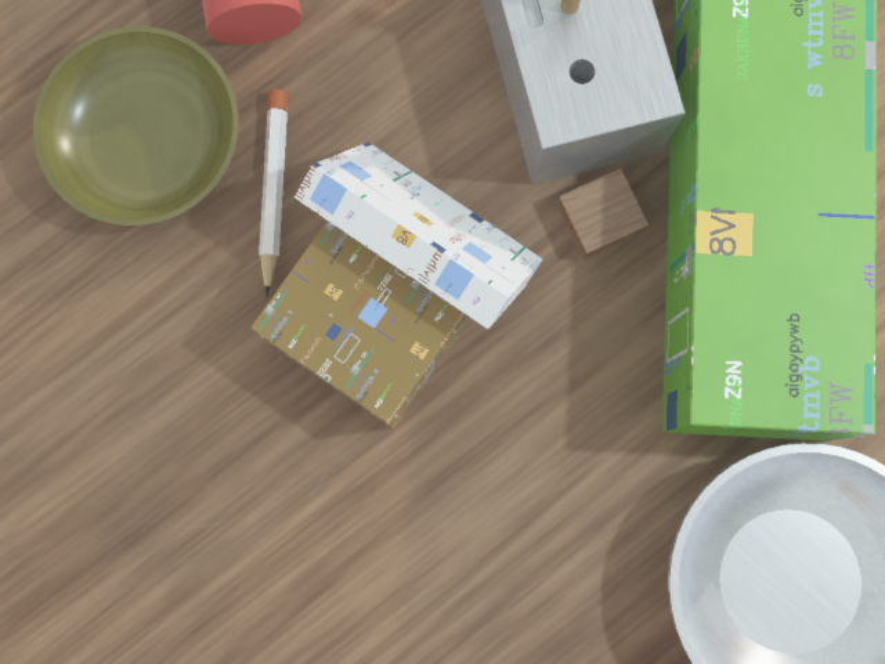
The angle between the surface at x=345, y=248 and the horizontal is 0 degrees.
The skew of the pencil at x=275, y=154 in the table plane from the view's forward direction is 3 degrees.
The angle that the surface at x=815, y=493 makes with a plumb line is 57 degrees.
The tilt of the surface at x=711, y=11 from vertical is 90 degrees.
